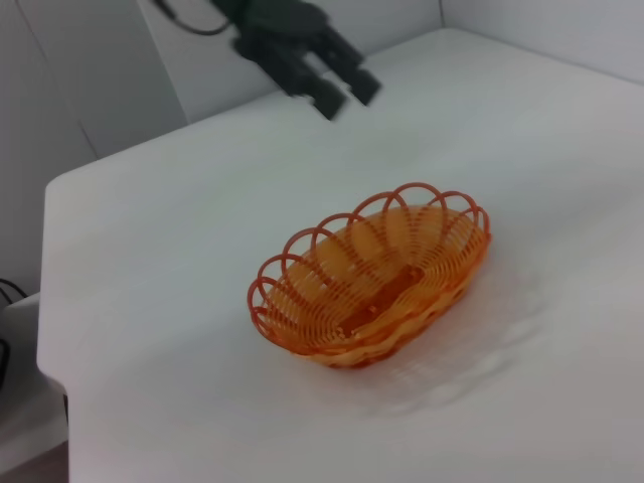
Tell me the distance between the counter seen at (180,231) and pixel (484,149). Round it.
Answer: About 33 cm.
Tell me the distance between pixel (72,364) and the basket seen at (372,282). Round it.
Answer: About 26 cm.
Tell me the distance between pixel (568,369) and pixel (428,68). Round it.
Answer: About 56 cm.
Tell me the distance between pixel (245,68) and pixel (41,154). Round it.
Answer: About 43 cm.
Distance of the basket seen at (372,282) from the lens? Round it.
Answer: About 49 cm.
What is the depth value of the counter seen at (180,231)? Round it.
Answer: About 65 cm.
